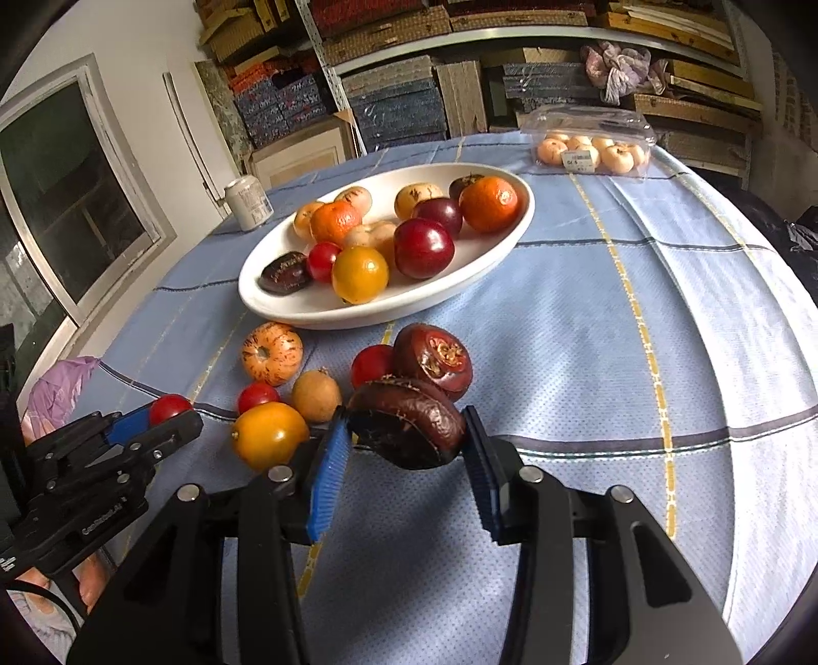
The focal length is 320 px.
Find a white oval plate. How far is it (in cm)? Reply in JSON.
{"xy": [339, 315], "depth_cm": 16.2}
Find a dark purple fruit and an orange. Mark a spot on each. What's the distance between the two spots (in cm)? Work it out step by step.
Dark purple fruit: at (407, 421), depth ≈ 10.3 cm
Orange: at (490, 204), depth ≈ 20.6 cm
Offset in the image plane ≈ 13.7 cm
Depth offset = 20.6 - 10.3 = 10.3 cm
Distance = √(offset in the image plane² + depth offset²) = √(13.7² + 10.3²) = 17.1 cm
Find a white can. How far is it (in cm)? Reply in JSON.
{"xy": [245, 197], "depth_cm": 42.2}
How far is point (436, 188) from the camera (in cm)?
24.6
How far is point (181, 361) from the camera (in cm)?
25.3
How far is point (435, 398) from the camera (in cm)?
11.0
